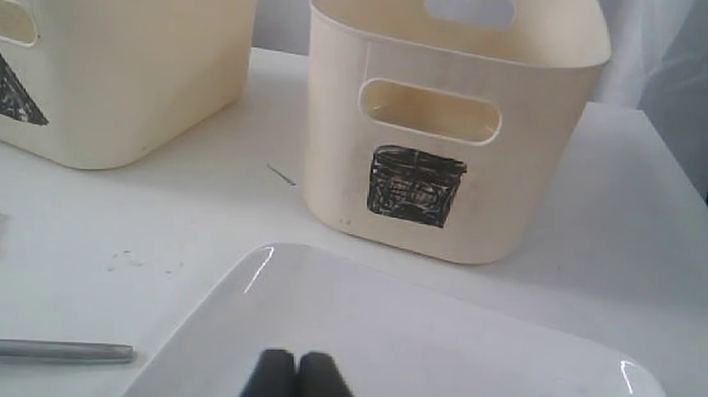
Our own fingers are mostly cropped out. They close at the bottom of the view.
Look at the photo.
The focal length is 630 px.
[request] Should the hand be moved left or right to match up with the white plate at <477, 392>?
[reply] Right
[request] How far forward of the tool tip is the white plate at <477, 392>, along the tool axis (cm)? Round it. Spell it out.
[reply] Eighteen centimetres
